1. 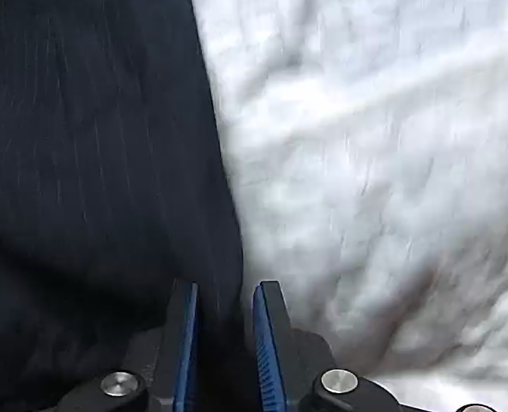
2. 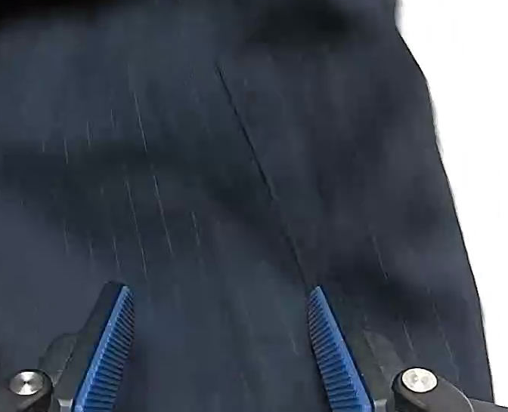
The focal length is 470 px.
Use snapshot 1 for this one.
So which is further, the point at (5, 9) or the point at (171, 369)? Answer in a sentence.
I think the point at (5, 9).
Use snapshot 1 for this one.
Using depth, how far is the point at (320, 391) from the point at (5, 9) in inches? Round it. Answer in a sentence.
It comes to 11 in.
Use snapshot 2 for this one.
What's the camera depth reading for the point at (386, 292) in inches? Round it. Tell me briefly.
About 5 in from the camera.
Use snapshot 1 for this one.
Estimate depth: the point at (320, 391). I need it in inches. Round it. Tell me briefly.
Around 3 in.
